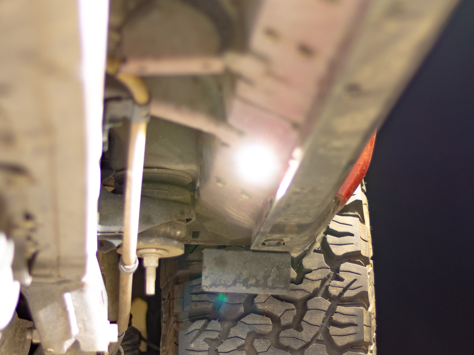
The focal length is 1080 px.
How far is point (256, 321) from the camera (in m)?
1.30
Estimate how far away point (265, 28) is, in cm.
80.5
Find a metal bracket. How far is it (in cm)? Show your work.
Pixel: (245, 272)
Opposite edges: (203, 269), (290, 273)
Span in the image = sqrt((290 - 203)^2 + (273 - 269)^2) = 87 px
True span ≈ 10.0 cm
Distance from the camera = focal length * true span / span in the image = 1080 * 10.0 / 87 = 124.1 cm
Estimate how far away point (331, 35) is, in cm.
79.3
